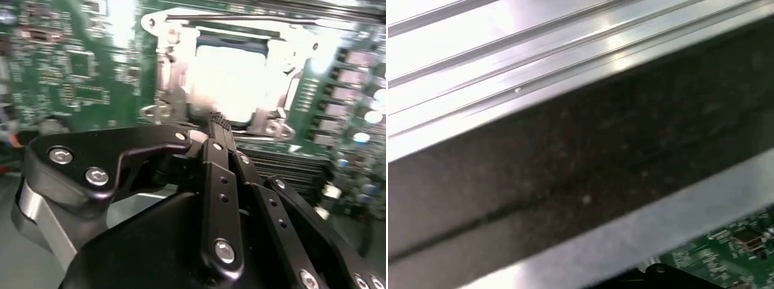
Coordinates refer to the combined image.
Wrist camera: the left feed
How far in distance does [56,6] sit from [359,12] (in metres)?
0.167

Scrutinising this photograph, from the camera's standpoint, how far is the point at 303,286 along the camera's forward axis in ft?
0.203

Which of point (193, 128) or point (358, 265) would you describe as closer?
point (358, 265)

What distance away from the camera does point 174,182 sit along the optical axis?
0.115 meters

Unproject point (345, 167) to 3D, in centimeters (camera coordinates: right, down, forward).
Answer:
(10.7, 1.6, 17.4)

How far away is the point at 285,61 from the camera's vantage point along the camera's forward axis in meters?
0.141

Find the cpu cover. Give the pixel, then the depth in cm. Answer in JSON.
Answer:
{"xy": [177, 70], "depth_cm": 14.8}

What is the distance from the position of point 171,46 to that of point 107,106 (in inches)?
2.41

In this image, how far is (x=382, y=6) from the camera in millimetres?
126

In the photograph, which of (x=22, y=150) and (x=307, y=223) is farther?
(x=22, y=150)

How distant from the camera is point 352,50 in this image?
0.137 meters

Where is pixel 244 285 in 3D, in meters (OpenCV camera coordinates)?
(0.014, 0.037, 0.065)

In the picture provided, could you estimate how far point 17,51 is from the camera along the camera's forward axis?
15.7 centimetres

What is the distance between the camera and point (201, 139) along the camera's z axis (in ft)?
0.435

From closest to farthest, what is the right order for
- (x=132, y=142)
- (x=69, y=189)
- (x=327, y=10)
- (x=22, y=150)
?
1. (x=69, y=189)
2. (x=132, y=142)
3. (x=327, y=10)
4. (x=22, y=150)

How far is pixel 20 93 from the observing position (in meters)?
0.171

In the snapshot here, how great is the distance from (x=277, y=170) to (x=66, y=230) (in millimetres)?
149

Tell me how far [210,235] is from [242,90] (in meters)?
0.103

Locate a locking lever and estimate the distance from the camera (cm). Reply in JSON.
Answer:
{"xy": [247, 17], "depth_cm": 13.5}
